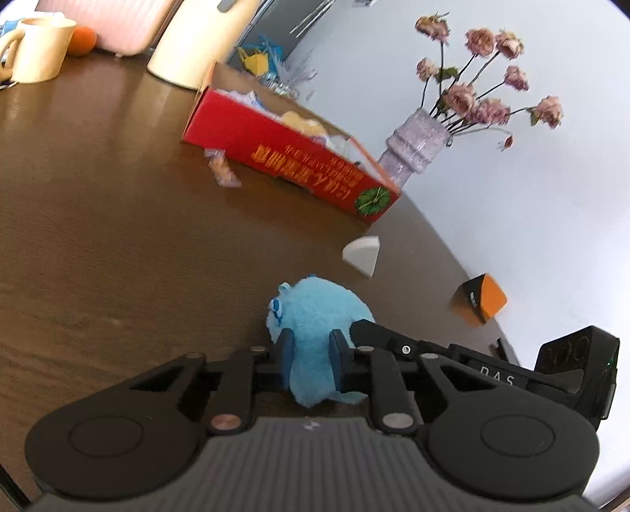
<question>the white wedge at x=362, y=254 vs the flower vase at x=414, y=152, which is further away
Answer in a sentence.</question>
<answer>When the white wedge at x=362, y=254 and the flower vase at x=414, y=152 are compared by camera distance, the farther is the flower vase.</answer>
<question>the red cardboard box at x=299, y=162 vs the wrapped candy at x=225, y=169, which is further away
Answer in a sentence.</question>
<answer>When the red cardboard box at x=299, y=162 and the wrapped candy at x=225, y=169 are compared by camera distance, the farther is the red cardboard box.</answer>
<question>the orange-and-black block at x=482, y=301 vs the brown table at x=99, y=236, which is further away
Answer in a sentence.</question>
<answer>When the orange-and-black block at x=482, y=301 and the brown table at x=99, y=236 are compared by camera distance, the farther is the orange-and-black block.</answer>
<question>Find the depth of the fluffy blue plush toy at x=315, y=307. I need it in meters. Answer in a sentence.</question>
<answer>From where the picture was taken, the fluffy blue plush toy at x=315, y=307 is about 0.164 m away.</answer>
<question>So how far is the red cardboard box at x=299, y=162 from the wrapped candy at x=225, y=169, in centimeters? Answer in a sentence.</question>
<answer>The distance separating the red cardboard box at x=299, y=162 and the wrapped candy at x=225, y=169 is roughly 10.9 cm.</answer>
